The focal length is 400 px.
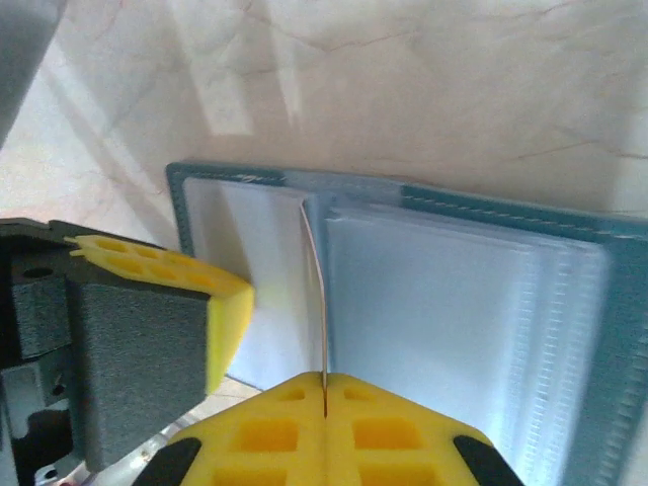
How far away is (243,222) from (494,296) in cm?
8.2

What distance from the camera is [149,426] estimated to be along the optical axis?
0.375ft

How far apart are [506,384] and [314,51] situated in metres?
0.102

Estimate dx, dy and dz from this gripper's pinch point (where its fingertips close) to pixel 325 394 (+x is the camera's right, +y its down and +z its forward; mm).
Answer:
(0, -5, -14)

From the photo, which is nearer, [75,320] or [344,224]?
[75,320]

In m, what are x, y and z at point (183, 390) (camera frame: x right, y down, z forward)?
(-0.041, 0.044, 0.119)

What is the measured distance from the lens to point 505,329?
3.90 inches

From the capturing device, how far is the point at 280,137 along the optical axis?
123mm

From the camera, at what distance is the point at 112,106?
169mm

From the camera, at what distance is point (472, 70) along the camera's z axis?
86mm

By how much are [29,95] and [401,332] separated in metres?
0.224

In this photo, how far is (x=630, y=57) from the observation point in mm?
71

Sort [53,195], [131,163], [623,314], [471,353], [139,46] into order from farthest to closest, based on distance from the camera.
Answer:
[53,195], [131,163], [139,46], [471,353], [623,314]

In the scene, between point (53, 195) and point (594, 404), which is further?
point (53, 195)

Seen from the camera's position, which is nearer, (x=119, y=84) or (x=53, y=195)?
(x=119, y=84)

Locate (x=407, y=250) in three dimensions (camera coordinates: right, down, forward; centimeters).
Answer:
(2.4, 0.2, 10.8)

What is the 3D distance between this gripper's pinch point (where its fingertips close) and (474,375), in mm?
45

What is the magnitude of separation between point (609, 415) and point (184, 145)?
0.155 metres

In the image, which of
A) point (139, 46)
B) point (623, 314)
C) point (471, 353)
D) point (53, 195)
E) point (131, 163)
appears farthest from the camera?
point (53, 195)

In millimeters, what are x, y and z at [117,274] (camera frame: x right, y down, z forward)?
(-53, 8, 103)

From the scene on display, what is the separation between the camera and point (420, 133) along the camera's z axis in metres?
0.098

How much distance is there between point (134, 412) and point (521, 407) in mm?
105

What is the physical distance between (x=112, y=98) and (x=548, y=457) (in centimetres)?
20.0

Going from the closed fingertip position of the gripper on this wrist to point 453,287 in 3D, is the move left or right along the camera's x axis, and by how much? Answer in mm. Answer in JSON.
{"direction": "right", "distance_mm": 34}

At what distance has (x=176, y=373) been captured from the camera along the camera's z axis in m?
0.115

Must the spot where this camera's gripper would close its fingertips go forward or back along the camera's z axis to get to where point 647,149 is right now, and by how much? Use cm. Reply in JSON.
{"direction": "back", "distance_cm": 1.8}

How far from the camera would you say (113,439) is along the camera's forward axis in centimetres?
10.7
